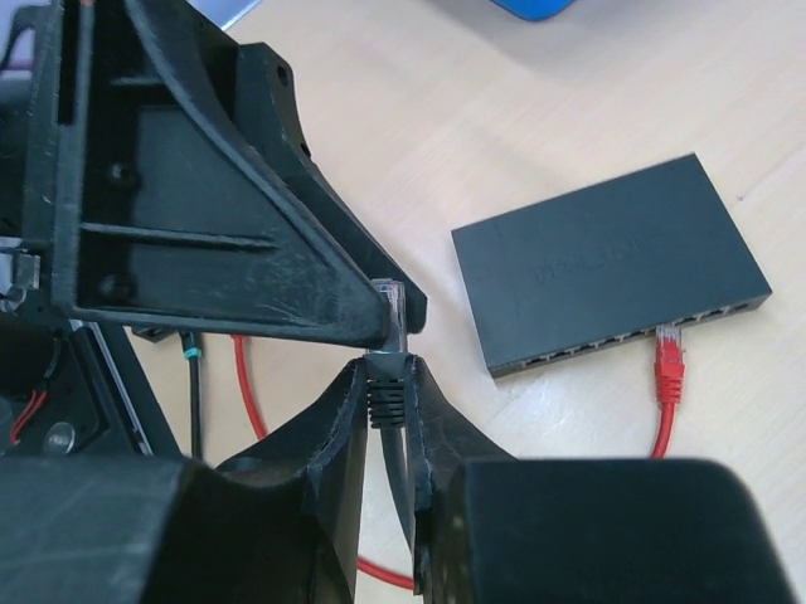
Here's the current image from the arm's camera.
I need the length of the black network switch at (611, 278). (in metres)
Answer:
0.157
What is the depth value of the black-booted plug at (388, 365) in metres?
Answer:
0.144
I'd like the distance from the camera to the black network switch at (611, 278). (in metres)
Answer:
0.290
